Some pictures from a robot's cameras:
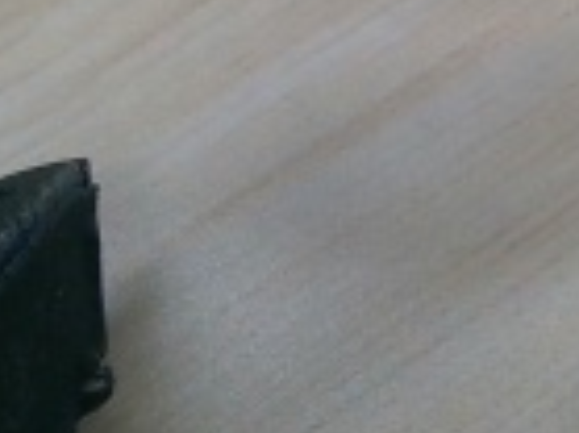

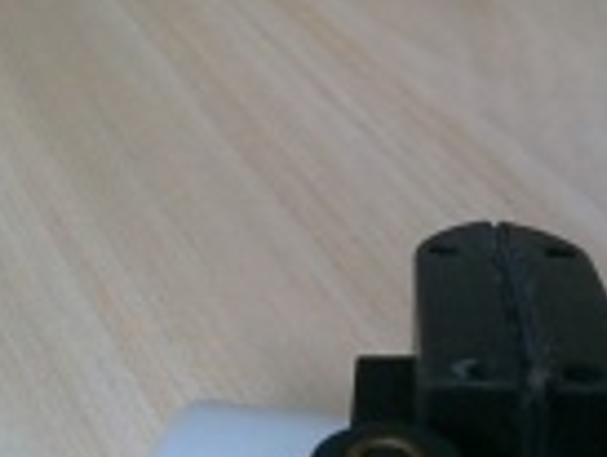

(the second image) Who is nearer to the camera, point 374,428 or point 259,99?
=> Point 374,428
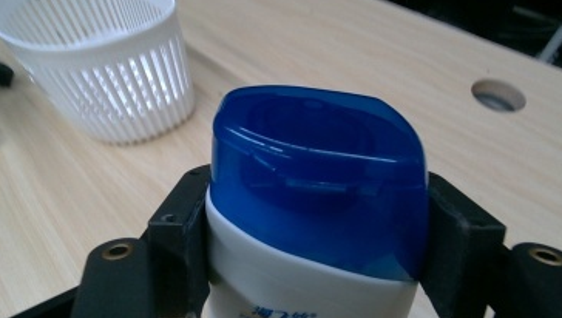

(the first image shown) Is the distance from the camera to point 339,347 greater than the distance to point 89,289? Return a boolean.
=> True
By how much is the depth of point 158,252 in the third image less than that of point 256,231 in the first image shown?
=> 5.1 cm
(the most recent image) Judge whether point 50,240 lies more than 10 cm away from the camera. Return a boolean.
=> True
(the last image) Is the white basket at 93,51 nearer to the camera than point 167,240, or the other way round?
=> Point 167,240
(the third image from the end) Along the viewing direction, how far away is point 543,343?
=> 11.1 cm
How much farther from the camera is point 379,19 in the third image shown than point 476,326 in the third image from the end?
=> 31.0 cm
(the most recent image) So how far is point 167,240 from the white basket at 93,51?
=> 20.5 cm
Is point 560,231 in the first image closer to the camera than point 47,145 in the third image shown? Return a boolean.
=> True
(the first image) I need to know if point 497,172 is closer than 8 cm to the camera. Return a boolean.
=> False
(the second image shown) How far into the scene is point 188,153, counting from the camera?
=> 19.8 cm
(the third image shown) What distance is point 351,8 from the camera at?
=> 44.0 cm
